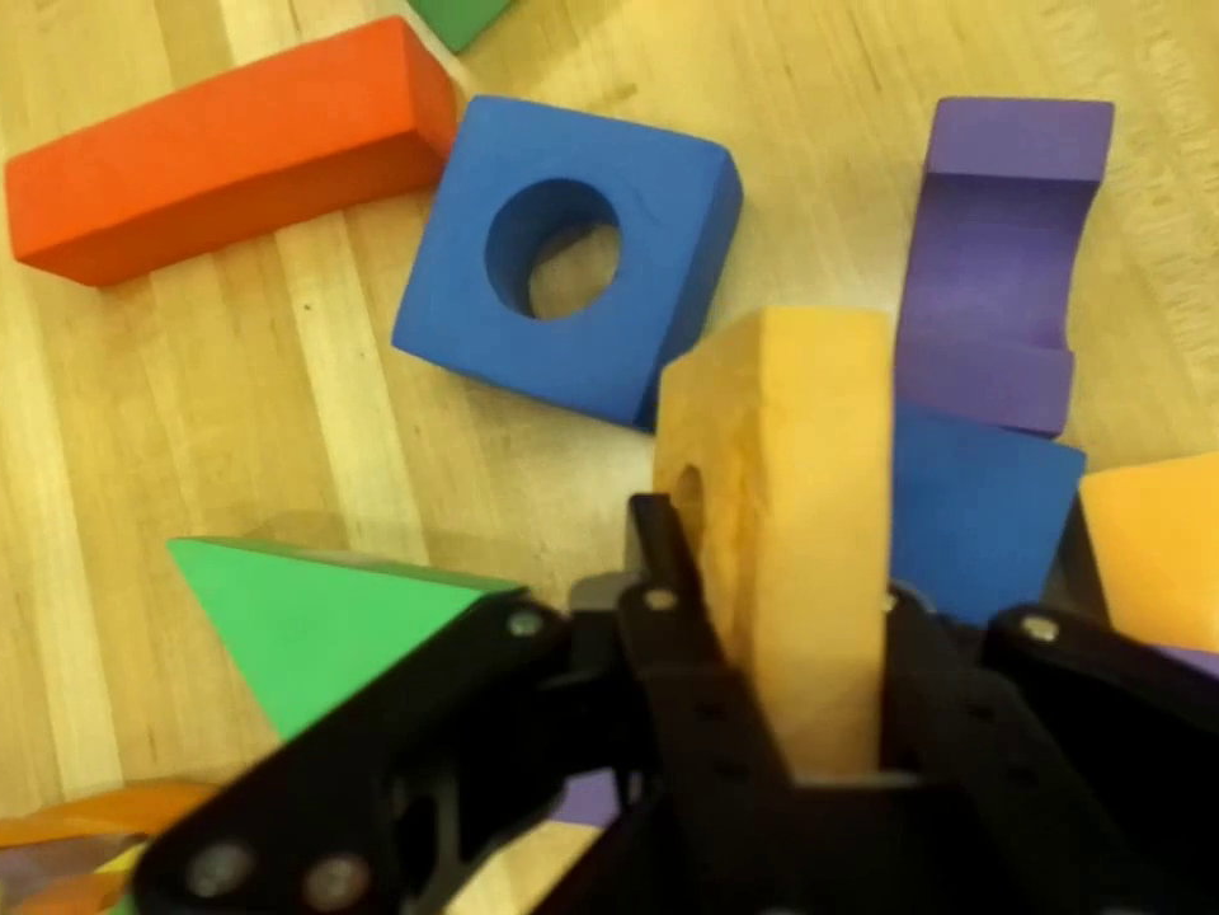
**How much is the distance from the purple block at (997, 275) to the light orange block at (1181, 548)?
A. 6 inches B. 3 inches C. 1 inch**
B. 3 inches

**Length of the red-orange bar at (235, 154)?
A. 2 inches B. 3 inches C. 1 inch D. 6 inches**
D. 6 inches

**Estimate the camera's range to the blue square block at (660, 243).
A. 5 inches B. 17 inches C. 9 inches D. 32 inches**
C. 9 inches

**need width of the red-orange bar at (235, 154)
A. 1 inch B. 2 inches**
B. 2 inches

**How far from the camera would you say the green triangular block at (334, 629) is?
A. 10 inches B. 6 inches C. 18 inches D. 32 inches**
A. 10 inches

